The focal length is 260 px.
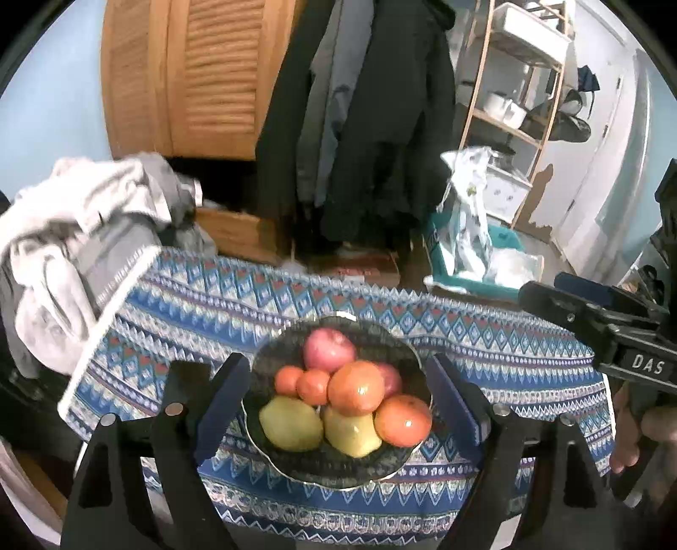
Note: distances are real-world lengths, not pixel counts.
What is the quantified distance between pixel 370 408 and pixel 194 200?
86.1cm

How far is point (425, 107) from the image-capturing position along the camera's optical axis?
1.496 feet

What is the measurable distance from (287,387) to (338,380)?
8.5cm

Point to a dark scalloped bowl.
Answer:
(381, 465)

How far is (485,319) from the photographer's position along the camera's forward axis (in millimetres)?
443

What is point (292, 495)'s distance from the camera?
0.233 metres

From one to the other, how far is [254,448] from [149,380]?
19.0cm

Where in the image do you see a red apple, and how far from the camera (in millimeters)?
[329,350], 325 millimeters

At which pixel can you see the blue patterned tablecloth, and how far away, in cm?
(253, 305), 41.6 cm

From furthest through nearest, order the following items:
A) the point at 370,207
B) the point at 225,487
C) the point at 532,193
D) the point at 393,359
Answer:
the point at 532,193, the point at 370,207, the point at 393,359, the point at 225,487

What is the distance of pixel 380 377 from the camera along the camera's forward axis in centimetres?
26.9

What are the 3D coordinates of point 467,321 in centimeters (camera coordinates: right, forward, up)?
(24.2, 43.6, -6.8)

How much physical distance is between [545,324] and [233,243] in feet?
3.239

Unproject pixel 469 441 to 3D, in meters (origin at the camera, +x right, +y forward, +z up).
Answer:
(0.041, 0.061, -0.048)

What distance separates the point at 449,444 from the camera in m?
0.286

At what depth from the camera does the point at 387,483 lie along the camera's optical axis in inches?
10.25

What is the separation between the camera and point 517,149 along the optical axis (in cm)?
77.3

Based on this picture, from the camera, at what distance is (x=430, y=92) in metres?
0.434

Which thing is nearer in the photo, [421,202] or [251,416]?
[251,416]

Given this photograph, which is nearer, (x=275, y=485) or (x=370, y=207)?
(x=275, y=485)
